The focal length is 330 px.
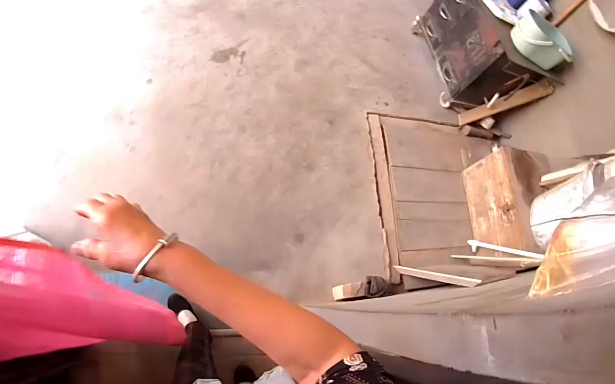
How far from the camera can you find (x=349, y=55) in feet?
5.597

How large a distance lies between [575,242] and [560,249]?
2.6 cm

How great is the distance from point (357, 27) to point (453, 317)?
1.891 metres

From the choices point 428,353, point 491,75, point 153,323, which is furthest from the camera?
point 491,75

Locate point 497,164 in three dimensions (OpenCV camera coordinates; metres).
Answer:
(0.943, -0.144, 1.441)

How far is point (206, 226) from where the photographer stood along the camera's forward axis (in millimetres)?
1272

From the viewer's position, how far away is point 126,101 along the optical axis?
1.343m

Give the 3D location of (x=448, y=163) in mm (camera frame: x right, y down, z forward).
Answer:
(782, -166, 1713)

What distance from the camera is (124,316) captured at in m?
0.660

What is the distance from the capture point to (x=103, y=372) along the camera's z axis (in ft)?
3.144

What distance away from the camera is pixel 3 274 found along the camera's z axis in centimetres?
40.6

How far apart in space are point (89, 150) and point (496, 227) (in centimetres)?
197.1

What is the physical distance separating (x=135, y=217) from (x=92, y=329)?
48.7 cm

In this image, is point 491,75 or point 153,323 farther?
point 491,75

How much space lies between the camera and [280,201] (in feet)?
4.520

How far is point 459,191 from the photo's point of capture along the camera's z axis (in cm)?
169.8

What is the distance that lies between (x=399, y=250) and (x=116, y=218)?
1.378 meters

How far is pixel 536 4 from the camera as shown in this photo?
1243mm

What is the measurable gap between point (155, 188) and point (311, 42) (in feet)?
3.721

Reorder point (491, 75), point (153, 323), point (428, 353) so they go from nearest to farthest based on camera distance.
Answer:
point (428, 353) → point (153, 323) → point (491, 75)

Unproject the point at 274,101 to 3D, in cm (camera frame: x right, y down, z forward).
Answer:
(-15.3, -42.9, 151.5)
